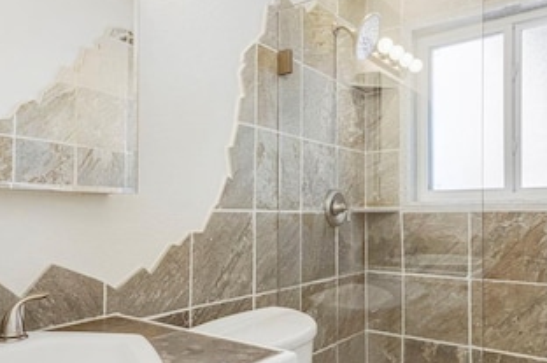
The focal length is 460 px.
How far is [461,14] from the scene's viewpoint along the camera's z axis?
1.65 m

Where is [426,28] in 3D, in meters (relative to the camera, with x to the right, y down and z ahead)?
(0.52, -0.52, 1.67)

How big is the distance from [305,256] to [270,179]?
327mm

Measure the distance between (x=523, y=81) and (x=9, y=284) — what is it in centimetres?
221

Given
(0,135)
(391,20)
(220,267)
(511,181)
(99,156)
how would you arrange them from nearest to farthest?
(0,135)
(99,156)
(220,267)
(391,20)
(511,181)

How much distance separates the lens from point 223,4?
156 cm

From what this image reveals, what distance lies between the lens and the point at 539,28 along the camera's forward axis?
2191 millimetres

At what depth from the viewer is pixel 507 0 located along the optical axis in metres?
2.16

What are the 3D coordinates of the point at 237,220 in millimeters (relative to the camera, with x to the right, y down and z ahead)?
(-125, 134, 1528)

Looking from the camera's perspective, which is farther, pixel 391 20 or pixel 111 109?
pixel 391 20

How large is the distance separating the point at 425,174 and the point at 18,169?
1.33m

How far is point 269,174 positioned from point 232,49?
0.44 m

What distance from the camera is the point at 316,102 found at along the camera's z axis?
5.85ft

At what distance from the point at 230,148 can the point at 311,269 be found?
1.87 ft

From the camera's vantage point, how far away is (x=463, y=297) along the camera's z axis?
166 centimetres

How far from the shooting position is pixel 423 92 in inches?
67.4

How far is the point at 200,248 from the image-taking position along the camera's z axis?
1.39 metres

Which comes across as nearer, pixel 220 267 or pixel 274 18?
pixel 220 267

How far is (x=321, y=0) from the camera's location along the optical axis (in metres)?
1.83

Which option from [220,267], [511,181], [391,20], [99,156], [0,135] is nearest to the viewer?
[0,135]

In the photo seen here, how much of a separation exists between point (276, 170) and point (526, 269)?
1.16 metres

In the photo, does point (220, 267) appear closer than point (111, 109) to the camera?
No

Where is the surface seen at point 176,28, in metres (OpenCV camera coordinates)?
(-0.29, -0.44, 1.37)
